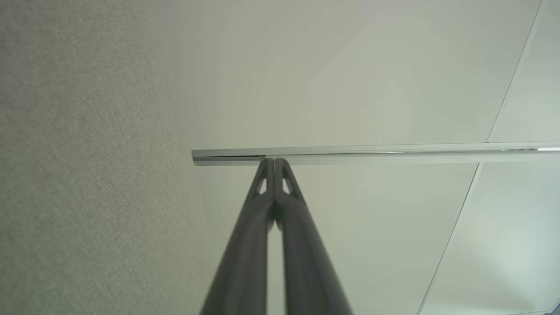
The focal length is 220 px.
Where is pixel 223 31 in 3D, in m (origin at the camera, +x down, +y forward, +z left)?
(-0.341, 0.588, 0.154)

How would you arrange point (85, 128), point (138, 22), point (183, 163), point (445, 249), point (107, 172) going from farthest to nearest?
1. point (445, 249)
2. point (183, 163)
3. point (138, 22)
4. point (107, 172)
5. point (85, 128)

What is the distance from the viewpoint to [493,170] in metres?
0.75

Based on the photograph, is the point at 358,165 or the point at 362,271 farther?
the point at 362,271

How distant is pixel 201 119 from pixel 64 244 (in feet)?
1.91

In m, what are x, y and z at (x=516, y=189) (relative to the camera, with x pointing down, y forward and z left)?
(0.119, 0.784, -0.864)

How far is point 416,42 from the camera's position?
59.7 centimetres

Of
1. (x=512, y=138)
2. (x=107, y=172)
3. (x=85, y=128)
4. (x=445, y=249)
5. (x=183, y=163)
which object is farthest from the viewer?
(x=445, y=249)

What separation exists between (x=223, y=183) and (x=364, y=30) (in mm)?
662

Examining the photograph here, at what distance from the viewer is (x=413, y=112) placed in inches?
27.24

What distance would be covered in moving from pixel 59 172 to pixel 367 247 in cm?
103.4

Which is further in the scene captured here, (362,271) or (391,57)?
(362,271)

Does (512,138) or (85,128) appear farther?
(512,138)

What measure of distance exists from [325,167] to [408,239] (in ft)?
1.68

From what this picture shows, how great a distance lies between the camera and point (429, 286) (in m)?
1.07

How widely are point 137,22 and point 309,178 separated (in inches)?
26.05

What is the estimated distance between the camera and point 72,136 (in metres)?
0.17

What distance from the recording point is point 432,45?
23.62 inches

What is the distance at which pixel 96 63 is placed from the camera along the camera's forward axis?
0.19m

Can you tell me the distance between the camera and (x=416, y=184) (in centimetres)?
81.2

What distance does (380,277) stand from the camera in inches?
41.29

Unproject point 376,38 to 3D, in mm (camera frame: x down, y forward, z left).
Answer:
(-327, 595, -264)

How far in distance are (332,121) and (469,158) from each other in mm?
483
